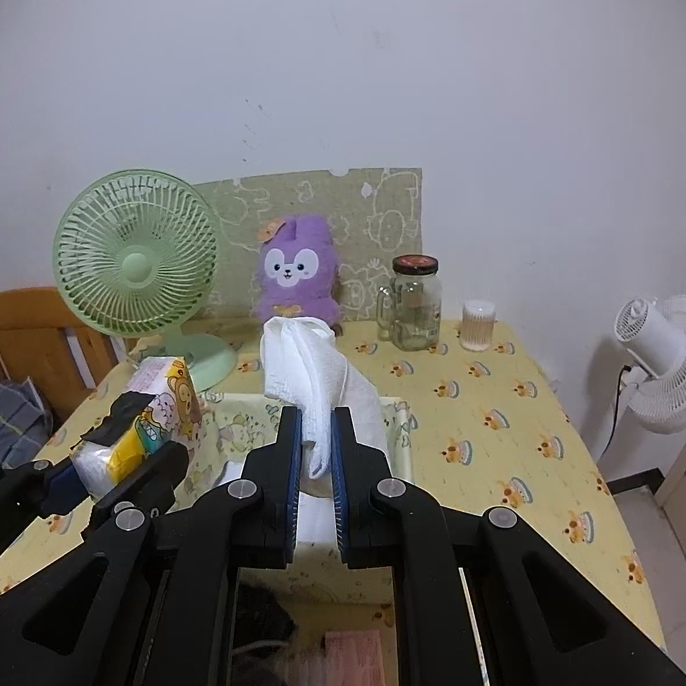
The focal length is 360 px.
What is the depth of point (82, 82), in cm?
51.2
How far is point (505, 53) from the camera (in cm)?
42.5
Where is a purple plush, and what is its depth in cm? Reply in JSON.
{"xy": [298, 263], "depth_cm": 56.5}
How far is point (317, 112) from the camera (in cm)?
52.7
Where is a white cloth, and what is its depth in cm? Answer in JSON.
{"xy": [308, 374], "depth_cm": 12.7}
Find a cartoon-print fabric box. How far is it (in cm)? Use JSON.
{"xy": [156, 410], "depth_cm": 13.4}
